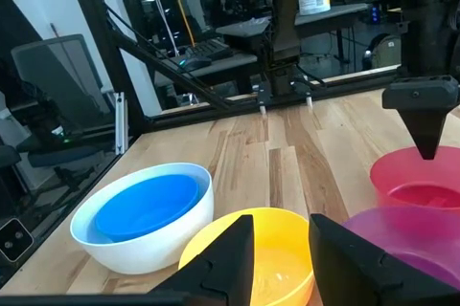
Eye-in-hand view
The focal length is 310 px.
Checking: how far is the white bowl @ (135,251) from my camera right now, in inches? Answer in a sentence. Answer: The range from the camera to the white bowl @ (135,251) is 11.5 in.
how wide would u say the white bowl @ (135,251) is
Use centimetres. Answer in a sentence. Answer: Measured across, the white bowl @ (135,251) comes to 13.3 cm.
